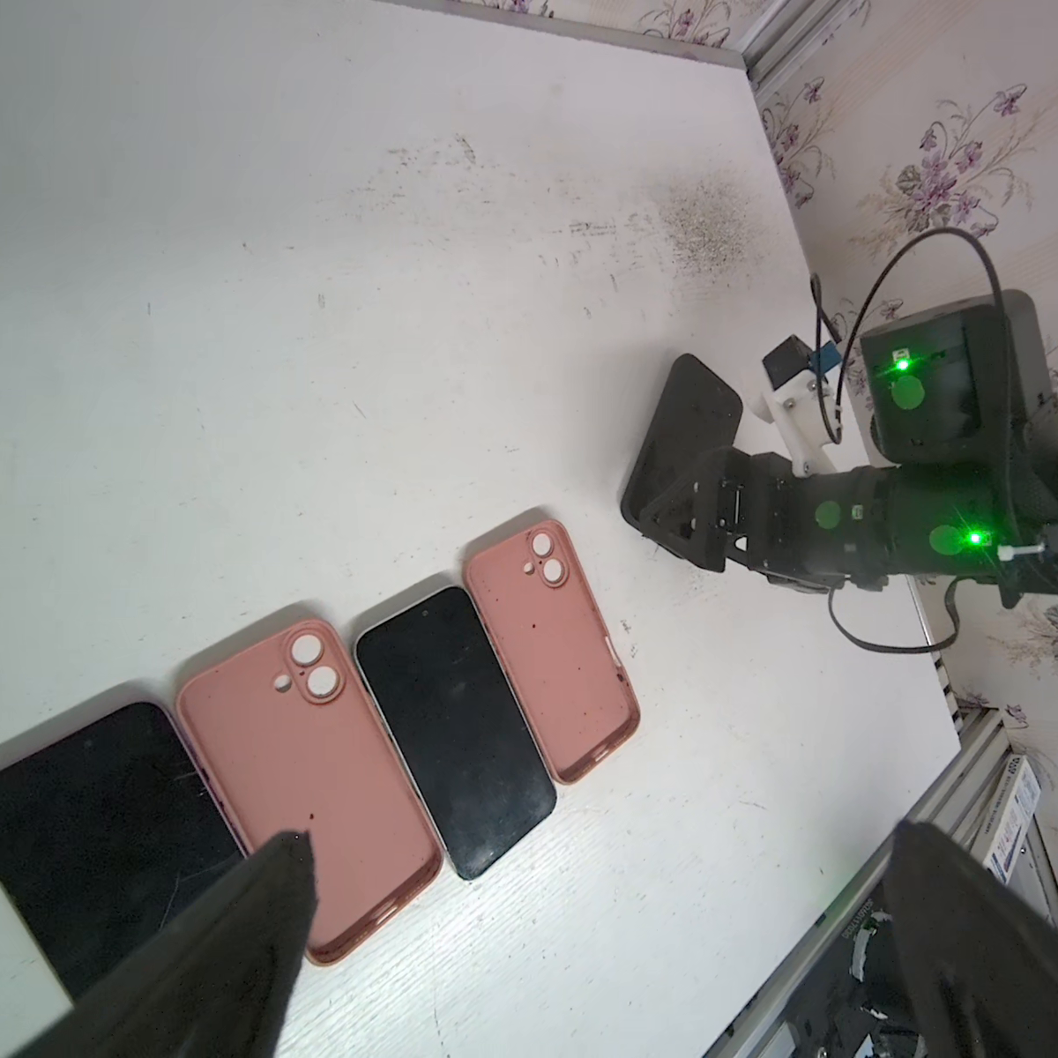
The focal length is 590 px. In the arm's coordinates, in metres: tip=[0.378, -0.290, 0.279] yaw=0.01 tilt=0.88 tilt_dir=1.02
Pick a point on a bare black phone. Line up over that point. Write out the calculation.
Bare black phone: pixel (434, 674)
Spot straight below the gripper: (341, 736)
Gap right in the image ~ 0.046 m
Gap up in the image ~ 0.030 m
Image right, in the arm's axes = (cos(yaw), sin(yaw)) = (cos(0.01), sin(0.01)) = (1.000, 0.010)
Image up, in the arm's axes = (-sin(yaw), cos(yaw)) = (-0.010, 1.000)
Move = gap right * image right + gap up * image up = 0.046 * (1.000, 0.010) + 0.030 * (-0.010, 1.000) = (0.046, 0.030) m
Goal = tip + move = (0.378, -0.290) + (0.046, 0.030) = (0.424, -0.260) m
Length of the move = sqrt(0.046**2 + 0.030**2) = 0.055 m
Lined up before moving (within 0.02 m)? 0.055 >= 0.02, so no
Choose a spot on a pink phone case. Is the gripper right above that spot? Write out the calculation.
Pink phone case: pixel (298, 758)
Spot straight below the gripper: (341, 736)
Gap right in the image ~ -0.019 m
Gap up in the image ~ -0.010 m
Image right, in the arm's axes = (cos(yaw), sin(yaw)) = (cos(0.01), sin(0.01)) = (1.000, 0.010)
Image up, in the arm's axes = (-sin(yaw), cos(yaw)) = (-0.010, 1.000)
Move = gap right * image right + gap up * image up = -0.019 * (1.000, 0.010) + (-0.010) * (-0.010, 1.000) = (-0.019, -0.010) m
Goal = tip + move = (0.378, -0.290) + (-0.019, -0.010) = (0.359, -0.300) m
Length of the move = sqrt((-0.019)**2 + (-0.010)**2) = 0.021 m
Lined up (within 0.02 m)? 0.021 >= 0.02, so no
